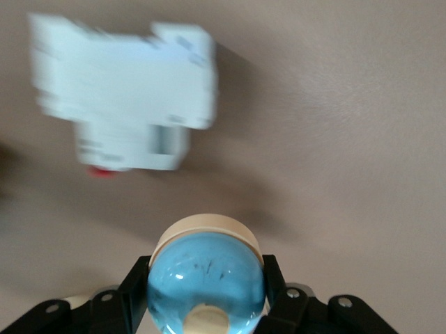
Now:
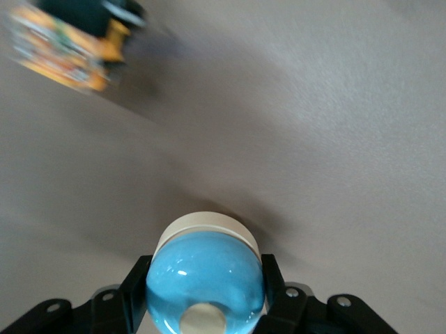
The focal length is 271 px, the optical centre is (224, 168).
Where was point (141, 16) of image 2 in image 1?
out of view
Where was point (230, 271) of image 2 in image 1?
moved
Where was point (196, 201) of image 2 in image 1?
[54, 291]
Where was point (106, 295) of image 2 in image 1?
on the gripper
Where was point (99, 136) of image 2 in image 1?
out of view
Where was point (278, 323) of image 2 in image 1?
on the gripper
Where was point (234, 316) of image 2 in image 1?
moved
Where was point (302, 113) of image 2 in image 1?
[108, 237]
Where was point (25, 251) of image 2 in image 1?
out of view
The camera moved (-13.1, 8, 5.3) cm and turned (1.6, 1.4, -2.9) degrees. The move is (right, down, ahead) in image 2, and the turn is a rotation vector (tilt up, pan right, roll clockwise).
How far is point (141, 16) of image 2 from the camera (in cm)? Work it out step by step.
Same point in image 1: out of view, so can't triangulate
Depth ≈ 12.6 cm
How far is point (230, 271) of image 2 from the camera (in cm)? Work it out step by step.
Same point in image 1: it moved, so can't triangulate
Depth ≈ 12.0 cm
